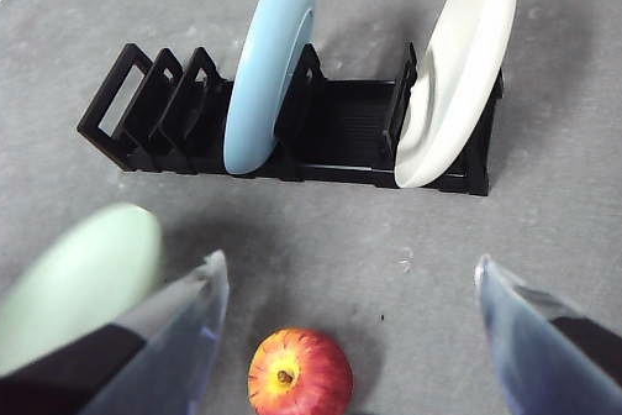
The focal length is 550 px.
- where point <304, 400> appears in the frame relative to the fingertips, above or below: below
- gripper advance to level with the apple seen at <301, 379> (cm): 17.9
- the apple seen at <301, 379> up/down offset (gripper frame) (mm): down: 195
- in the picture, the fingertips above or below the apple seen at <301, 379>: above
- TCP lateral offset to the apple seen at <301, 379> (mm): left: 34
